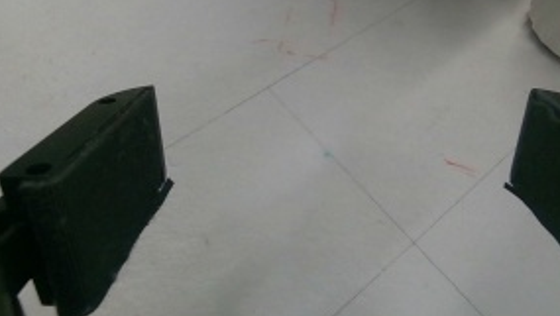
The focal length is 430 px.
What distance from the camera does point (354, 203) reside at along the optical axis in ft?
0.55

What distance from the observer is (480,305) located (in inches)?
5.88

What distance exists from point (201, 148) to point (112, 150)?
0.10 meters

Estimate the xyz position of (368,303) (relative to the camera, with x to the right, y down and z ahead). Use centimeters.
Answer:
(3.1, 5.1, 14.9)

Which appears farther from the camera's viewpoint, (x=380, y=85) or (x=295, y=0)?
(x=295, y=0)

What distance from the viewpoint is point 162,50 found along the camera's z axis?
20.0cm

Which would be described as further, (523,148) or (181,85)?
(181,85)

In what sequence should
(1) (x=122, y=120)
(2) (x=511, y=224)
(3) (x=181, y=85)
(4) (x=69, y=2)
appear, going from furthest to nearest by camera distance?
1. (4) (x=69, y=2)
2. (3) (x=181, y=85)
3. (2) (x=511, y=224)
4. (1) (x=122, y=120)

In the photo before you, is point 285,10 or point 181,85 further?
point 285,10

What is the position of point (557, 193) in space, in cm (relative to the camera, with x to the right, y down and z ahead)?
(5.5, 0.7, 8.1)

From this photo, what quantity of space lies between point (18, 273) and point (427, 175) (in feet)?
0.48

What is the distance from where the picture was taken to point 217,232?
0.522 feet

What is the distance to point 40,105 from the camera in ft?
0.60

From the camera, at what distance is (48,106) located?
0.18 metres

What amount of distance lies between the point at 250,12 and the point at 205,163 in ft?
0.29

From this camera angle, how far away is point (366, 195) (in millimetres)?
169

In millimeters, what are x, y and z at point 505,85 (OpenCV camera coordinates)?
(110, -35, 199)

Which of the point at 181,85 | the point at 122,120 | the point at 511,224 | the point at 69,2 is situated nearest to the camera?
the point at 122,120

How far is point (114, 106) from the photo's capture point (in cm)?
8.7

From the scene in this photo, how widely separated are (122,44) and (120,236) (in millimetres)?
142

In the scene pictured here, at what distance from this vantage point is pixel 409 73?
0.655 ft

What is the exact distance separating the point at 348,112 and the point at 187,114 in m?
0.07

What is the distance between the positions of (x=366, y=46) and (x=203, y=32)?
8.0cm
